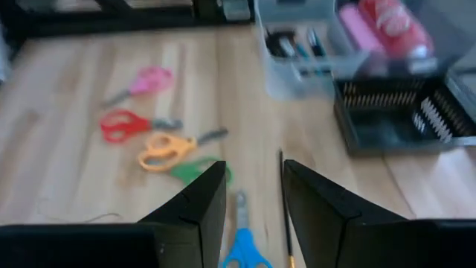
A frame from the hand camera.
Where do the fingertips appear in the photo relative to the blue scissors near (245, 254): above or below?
The fingertips appear above the blue scissors near (245, 254) in the photo.
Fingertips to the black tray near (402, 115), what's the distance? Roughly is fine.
35 centimeters away.
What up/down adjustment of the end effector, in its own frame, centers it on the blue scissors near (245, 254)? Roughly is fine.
It's 16 centimeters down in the gripper's frame.
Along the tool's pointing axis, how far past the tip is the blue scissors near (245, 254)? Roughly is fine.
The blue scissors near (245, 254) is 10 centimeters ahead.
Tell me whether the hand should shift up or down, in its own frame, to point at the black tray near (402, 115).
Move down.
